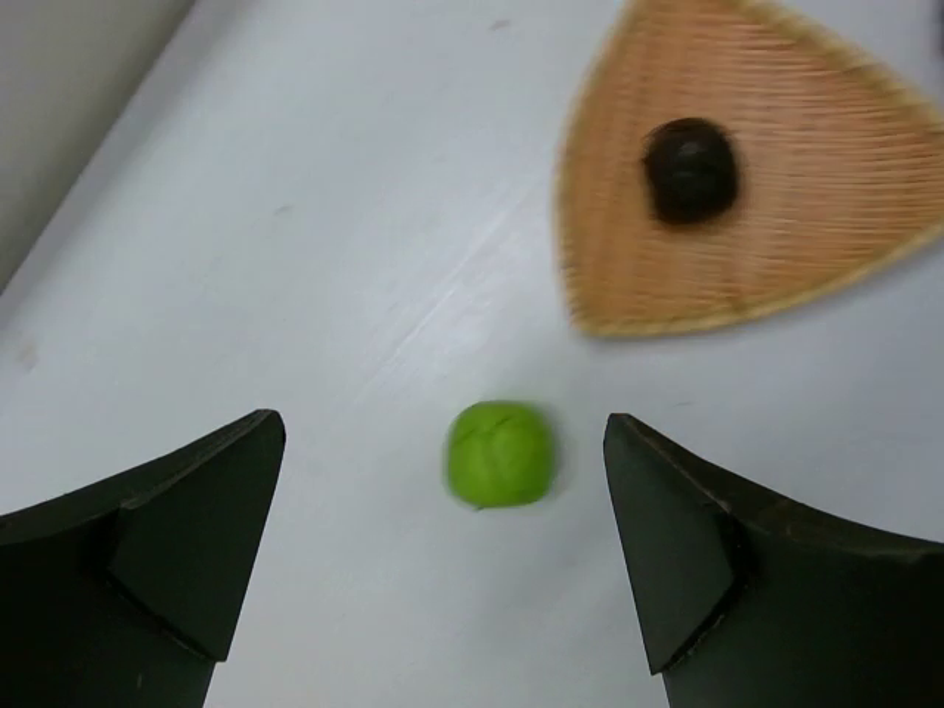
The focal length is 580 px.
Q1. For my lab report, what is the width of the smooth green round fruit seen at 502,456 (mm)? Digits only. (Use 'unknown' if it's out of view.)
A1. 64

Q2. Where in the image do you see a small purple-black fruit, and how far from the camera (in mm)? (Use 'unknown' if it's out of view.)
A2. 689,168, 320 mm

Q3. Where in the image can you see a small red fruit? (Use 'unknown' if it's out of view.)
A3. unknown

